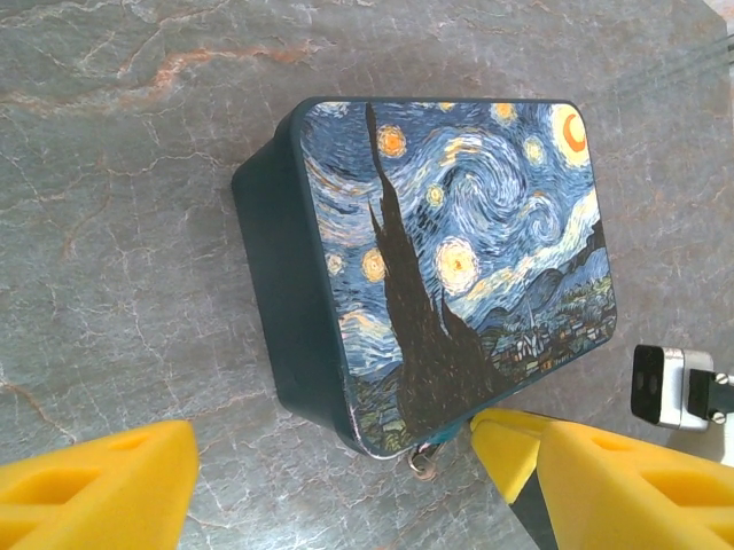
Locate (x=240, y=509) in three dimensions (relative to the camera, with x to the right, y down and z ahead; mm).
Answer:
(-55, 105, 202)

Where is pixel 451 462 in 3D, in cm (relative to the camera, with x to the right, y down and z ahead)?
(5.4, 11.3, 27.1)

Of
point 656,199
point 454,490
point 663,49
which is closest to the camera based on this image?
point 454,490

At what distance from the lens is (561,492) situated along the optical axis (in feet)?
0.278

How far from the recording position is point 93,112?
18.1cm

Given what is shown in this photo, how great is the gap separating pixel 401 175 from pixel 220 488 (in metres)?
0.156

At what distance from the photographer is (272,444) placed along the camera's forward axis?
21.2 centimetres

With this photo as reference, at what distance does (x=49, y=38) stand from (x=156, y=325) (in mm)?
120

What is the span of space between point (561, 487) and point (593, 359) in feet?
1.025

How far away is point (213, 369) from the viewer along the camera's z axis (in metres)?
0.200

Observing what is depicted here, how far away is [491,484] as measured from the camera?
0.947 feet

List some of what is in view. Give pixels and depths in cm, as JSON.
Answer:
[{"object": "Starry-Night box", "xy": [460, 252], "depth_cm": 18.3}]

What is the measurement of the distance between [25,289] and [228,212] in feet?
0.275

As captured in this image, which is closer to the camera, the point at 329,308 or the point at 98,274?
the point at 329,308

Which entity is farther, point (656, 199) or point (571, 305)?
point (656, 199)

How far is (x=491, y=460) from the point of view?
224 millimetres

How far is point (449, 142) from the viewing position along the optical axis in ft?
0.603

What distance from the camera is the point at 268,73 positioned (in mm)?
224
